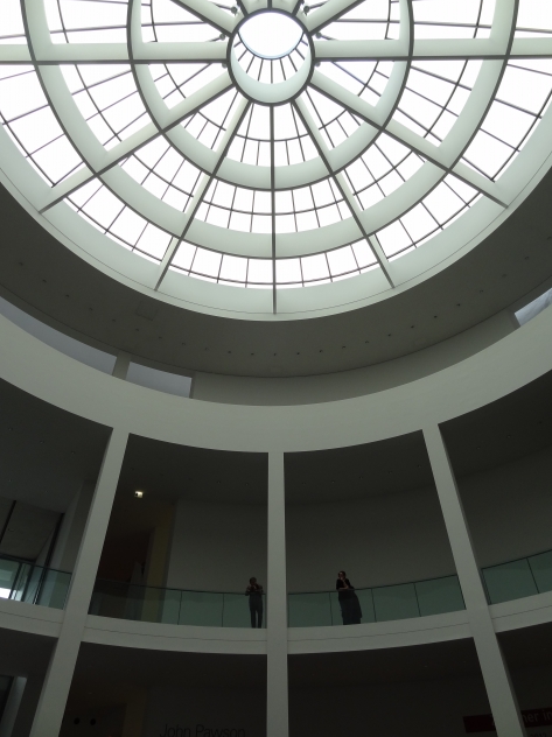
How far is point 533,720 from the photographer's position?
54.0 feet

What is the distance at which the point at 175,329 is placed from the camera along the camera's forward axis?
23024 mm

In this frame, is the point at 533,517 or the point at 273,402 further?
the point at 273,402

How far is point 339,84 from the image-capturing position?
1784cm

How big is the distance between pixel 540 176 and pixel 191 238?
12.4m

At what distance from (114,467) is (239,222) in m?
11.1

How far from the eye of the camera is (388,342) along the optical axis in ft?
78.5

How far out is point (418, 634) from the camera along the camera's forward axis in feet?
48.3

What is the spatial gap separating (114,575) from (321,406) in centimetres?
1572

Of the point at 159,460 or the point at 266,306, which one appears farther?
the point at 266,306

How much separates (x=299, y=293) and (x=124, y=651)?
14942 millimetres

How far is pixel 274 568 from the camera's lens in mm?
16250

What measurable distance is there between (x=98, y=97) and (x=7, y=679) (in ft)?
73.6

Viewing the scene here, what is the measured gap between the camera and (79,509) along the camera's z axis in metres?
20.9

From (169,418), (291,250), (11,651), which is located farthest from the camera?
(291,250)

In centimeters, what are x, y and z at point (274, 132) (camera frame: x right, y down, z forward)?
(-4, -835, 1995)

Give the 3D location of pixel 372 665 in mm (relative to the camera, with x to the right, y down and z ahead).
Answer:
(2793, 8562, 16259)

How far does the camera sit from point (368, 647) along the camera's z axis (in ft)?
49.0

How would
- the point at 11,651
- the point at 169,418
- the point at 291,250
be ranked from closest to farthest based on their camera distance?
the point at 11,651, the point at 169,418, the point at 291,250

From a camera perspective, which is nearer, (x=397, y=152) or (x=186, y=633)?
(x=186, y=633)

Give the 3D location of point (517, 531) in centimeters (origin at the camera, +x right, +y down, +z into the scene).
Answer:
(842, 567, 1964)

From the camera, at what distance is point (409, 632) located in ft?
48.7

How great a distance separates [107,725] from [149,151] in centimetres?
2081
